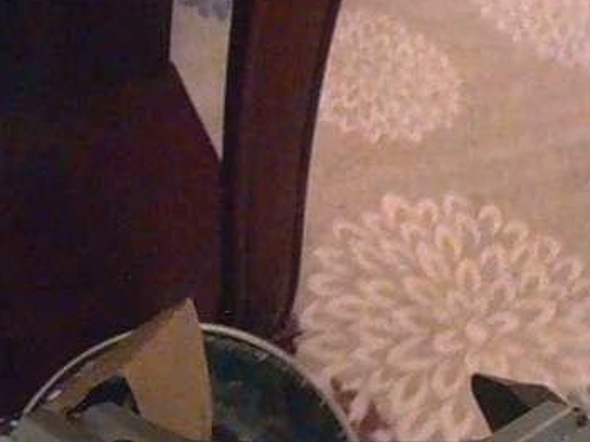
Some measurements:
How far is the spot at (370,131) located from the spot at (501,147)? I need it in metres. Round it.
~0.21 metres
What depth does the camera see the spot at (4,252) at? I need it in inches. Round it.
~26 inches
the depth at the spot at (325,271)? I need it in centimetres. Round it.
~83 centimetres
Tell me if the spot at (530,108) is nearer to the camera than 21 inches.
no
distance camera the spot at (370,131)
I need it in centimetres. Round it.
~100 centimetres
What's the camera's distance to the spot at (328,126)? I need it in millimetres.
~990 millimetres
